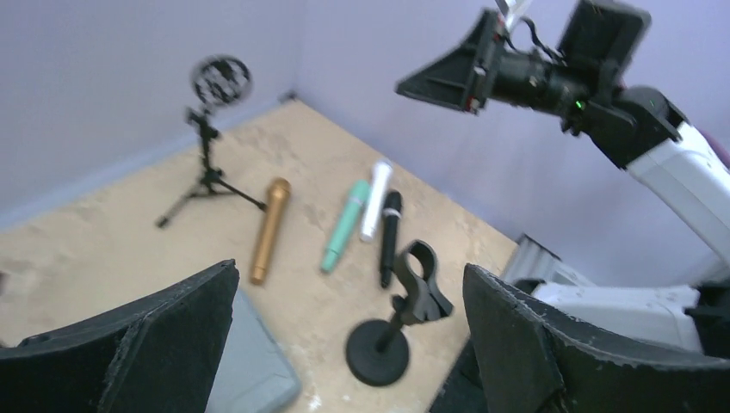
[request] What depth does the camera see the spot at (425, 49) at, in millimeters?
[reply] 788 mm.
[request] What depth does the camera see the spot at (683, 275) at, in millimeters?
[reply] 719 mm.
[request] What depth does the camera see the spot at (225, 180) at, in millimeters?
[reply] 782 mm.
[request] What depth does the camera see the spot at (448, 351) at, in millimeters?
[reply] 642 mm.
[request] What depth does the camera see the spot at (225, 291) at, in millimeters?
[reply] 131 mm.
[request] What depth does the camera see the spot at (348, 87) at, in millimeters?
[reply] 958 mm.
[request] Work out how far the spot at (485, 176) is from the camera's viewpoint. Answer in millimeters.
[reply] 860 mm.
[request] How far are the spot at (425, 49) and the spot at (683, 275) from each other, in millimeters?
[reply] 689 mm.
